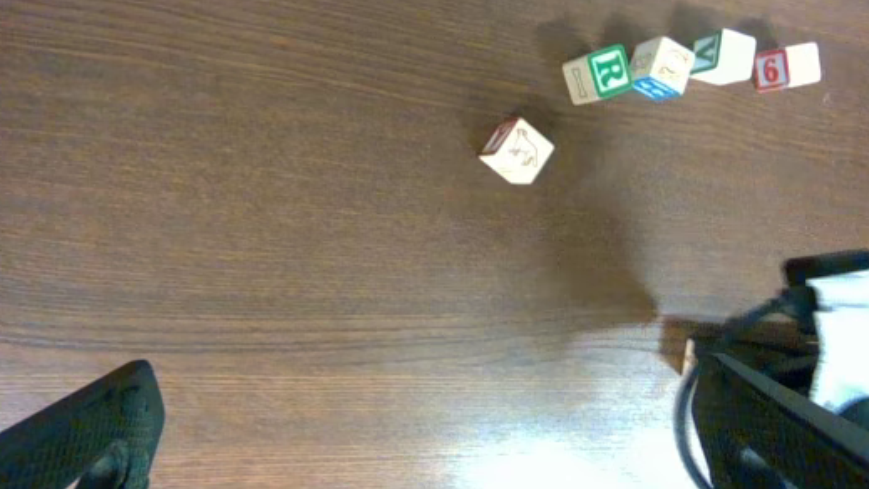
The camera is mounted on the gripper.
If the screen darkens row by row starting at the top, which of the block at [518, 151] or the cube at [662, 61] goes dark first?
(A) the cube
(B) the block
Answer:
A
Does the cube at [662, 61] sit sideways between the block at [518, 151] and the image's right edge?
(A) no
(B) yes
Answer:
B
